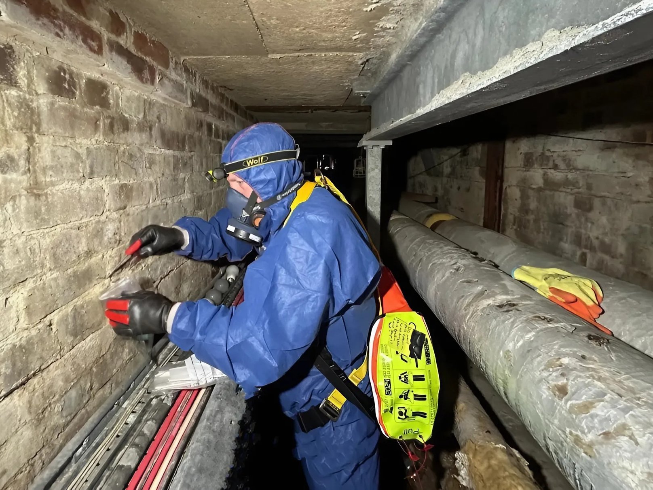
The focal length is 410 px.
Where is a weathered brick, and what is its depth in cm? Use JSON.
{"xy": [49, 18], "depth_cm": 65.6}
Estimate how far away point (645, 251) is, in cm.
135.6
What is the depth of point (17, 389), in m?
0.646
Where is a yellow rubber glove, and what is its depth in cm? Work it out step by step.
Location: (565, 291)
Edges: (518, 267), (611, 331)
Size in the image = √((611 - 518)² + (331 - 267)²) = 113 px
Physical size ≈ 25.0 cm
Depth = focal length · physical size / size in the image = 410 · 25.0 / 113 = 90.7 cm
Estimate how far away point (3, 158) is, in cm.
61.6
